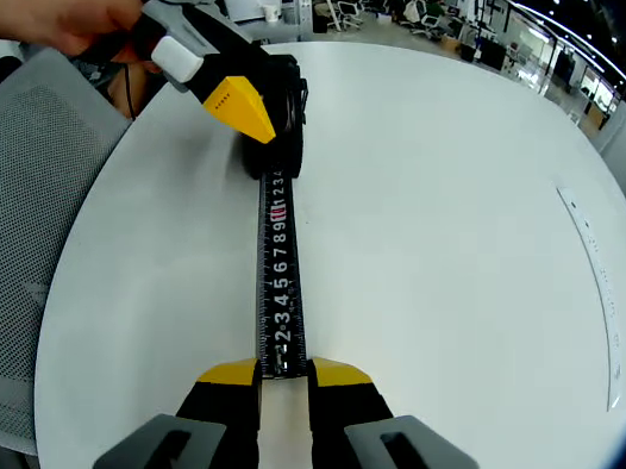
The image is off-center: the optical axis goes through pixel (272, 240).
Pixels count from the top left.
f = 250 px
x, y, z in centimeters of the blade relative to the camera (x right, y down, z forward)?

[0.2, 2.8, 13.3]

